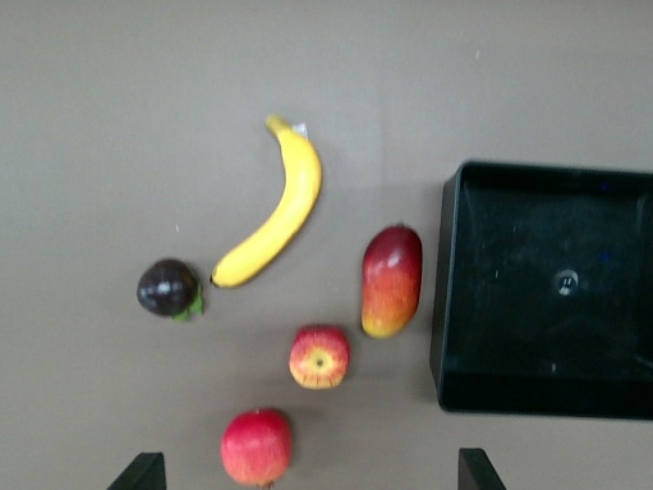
Operator: Please tell me the depth of point [286, 165] as seen from the camera.
A: 156.2 cm
B: 90.7 cm
C: 269.1 cm
D: 52.6 cm
Robot: D: 52.6 cm
Operator: What's the distance to point [497, 58] from the camera position?
A: 15.7 cm
B: 28.9 cm
C: 53.3 cm
D: 98.2 cm
Robot: C: 53.3 cm
Operator: What's the distance from my viewpoint to point [576, 76]?
A: 53.2 cm
B: 18.9 cm
C: 26.7 cm
D: 37.7 cm
Robot: A: 53.2 cm
